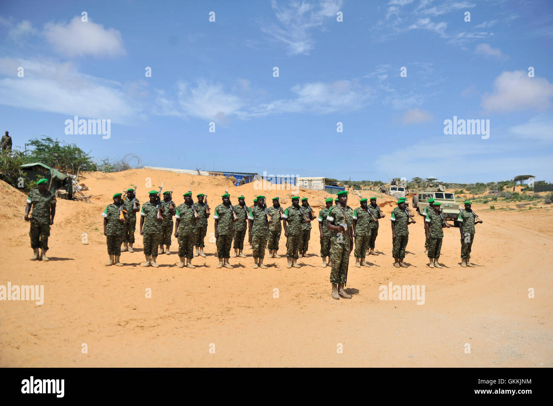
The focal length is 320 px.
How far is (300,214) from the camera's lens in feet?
35.0

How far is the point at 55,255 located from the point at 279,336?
27.2 ft

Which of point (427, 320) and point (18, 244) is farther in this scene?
point (18, 244)

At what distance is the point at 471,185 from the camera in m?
60.6

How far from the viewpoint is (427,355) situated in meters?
4.55

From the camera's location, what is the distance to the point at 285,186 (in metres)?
27.4

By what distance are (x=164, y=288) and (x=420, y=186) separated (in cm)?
6441

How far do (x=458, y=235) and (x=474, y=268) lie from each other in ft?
27.7

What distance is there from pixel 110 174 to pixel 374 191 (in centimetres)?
2657

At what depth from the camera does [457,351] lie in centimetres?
464

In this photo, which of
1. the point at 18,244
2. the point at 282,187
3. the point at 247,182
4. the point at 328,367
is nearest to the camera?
the point at 328,367

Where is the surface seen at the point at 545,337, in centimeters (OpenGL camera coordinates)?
(427, -213, -511)

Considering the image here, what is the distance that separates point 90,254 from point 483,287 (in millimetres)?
11786

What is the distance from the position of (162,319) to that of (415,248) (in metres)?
11.8

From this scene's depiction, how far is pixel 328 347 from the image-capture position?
15.9ft

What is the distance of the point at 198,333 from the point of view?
5344 millimetres

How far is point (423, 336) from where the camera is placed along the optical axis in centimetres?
519

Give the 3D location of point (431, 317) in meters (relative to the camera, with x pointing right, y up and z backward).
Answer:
(2.95, -2.18, -6.12)

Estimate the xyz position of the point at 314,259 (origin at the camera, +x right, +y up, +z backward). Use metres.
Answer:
(1.41, -2.09, -11.80)

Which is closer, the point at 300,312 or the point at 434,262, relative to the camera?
the point at 300,312

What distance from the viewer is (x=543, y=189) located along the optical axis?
3841cm

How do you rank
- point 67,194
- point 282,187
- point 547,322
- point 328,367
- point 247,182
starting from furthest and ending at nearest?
point 247,182 → point 282,187 → point 67,194 → point 547,322 → point 328,367

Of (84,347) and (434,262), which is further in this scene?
(434,262)
